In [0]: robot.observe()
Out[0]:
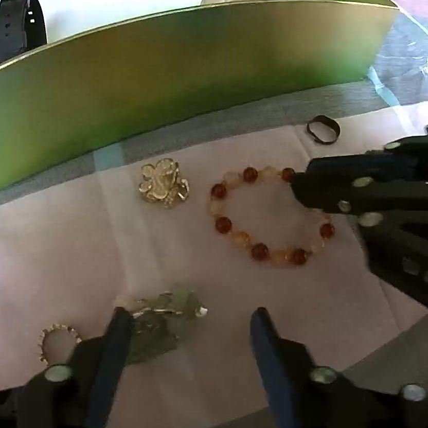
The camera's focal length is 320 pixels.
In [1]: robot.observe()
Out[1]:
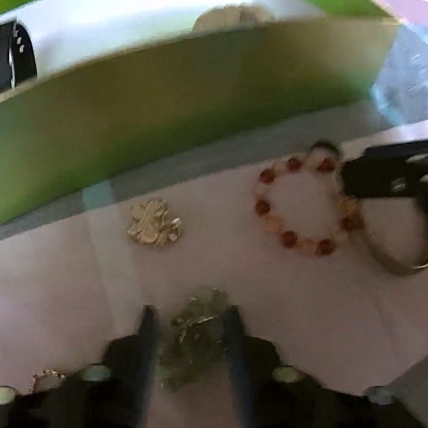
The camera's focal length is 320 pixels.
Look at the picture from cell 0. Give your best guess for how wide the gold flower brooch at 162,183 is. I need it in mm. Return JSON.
{"result_mm": 22}

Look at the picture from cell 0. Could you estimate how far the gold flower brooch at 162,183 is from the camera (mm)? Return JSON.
{"result_mm": 154}

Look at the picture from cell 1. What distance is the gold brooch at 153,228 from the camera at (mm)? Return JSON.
{"result_mm": 148}

